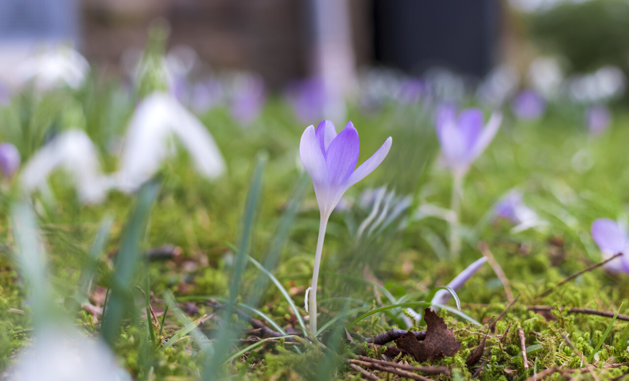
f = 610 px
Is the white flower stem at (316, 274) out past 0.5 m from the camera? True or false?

False

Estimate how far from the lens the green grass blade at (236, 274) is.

0.228 m

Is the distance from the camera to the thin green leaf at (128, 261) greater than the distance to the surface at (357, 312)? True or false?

False

